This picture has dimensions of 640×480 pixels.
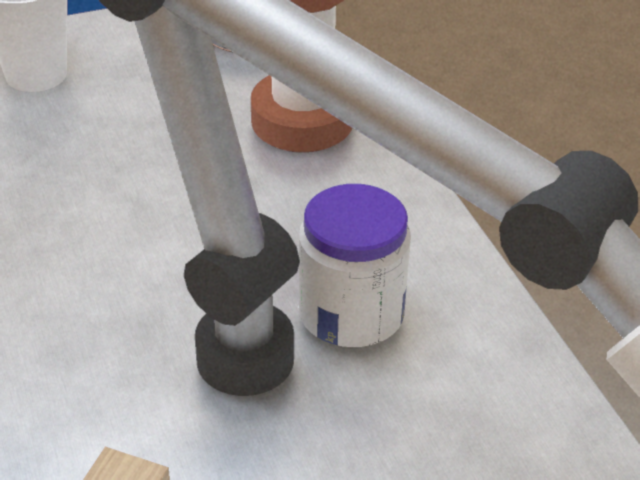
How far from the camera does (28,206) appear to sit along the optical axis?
3.459 feet

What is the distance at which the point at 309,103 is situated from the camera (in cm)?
110.4

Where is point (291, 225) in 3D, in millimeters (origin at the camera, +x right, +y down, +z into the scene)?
(-25, -12, 1041)

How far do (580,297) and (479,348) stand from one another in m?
1.27

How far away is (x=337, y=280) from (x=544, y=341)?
0.588ft

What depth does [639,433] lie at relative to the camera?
6.315 feet

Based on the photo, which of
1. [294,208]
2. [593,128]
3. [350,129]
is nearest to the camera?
[294,208]

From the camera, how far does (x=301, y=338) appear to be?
36.95 inches

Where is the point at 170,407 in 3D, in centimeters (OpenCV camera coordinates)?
(-10.9, 12.2, 88.4)

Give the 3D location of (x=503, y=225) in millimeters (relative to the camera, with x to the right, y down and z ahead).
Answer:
(103, -8, 677)

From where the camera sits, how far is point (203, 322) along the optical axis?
2.955 ft

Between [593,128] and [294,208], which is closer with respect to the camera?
[294,208]

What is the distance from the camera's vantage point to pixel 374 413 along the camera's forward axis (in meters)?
0.88

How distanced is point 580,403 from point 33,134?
0.56 metres

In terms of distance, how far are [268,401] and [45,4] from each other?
0.46 m

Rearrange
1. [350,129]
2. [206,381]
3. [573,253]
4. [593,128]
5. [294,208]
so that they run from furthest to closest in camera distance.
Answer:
[593,128]
[350,129]
[294,208]
[206,381]
[573,253]

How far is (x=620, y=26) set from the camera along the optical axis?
9.399ft

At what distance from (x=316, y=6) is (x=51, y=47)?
288mm

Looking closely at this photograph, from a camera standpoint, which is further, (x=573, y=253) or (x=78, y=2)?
(x=78, y=2)

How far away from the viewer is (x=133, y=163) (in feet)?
3.62

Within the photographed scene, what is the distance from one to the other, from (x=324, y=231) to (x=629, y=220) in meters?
0.26

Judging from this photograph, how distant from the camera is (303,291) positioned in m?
0.92
